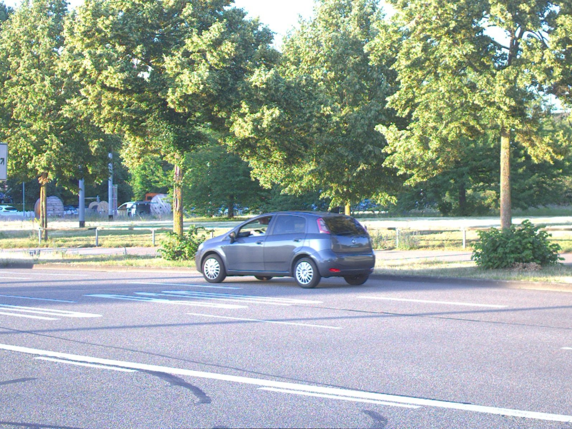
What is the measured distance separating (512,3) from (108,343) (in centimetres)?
1433

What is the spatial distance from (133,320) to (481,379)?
6.71 meters

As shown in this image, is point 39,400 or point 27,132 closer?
point 39,400

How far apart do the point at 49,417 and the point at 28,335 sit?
570 cm

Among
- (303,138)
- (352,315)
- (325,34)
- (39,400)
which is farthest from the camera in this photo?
(325,34)

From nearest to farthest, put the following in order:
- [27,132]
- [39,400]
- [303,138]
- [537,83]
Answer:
[39,400] → [537,83] → [303,138] → [27,132]

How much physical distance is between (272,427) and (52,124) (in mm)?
36698

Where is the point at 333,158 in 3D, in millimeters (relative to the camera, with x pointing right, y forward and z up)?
(1588, 41498, 1879)

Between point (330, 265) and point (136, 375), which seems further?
point (330, 265)

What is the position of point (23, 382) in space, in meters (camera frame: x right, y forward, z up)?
(-2.28, 10.63, -1.45)

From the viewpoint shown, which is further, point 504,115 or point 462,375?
point 504,115

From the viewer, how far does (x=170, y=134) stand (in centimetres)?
3349

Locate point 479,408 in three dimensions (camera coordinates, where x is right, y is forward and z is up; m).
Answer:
(1.47, 9.36, -1.47)

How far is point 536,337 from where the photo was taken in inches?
580

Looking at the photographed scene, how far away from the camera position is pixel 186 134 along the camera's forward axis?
1311 inches

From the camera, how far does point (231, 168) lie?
257 feet

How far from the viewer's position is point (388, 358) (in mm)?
12438

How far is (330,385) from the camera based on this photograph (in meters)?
10.5

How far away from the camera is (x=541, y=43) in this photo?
83.1 feet

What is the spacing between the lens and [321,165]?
3435cm

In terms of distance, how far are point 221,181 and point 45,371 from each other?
219 ft

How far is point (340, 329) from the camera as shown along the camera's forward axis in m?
15.4

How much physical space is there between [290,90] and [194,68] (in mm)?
2661
